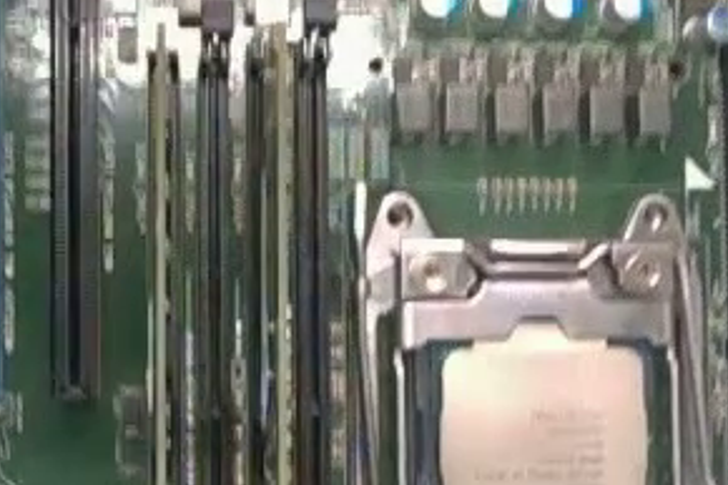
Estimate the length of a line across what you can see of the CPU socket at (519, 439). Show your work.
Actual span: about 7.4 cm
Edges: (362, 439), (711, 439)
Span in pixels = 711 - 362 = 349 px
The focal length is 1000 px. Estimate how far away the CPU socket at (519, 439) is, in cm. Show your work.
Depth = focal length * actual span / span in pixels = 1000 * 7.4 / 349 = 21.2 cm
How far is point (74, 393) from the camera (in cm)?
20.3
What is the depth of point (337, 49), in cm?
21.1
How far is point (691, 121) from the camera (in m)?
0.216
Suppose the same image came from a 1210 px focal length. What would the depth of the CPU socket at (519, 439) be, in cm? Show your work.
Depth = focal length * actual span / span in pixels = 1210 * 7.4 / 349 = 25.7 cm
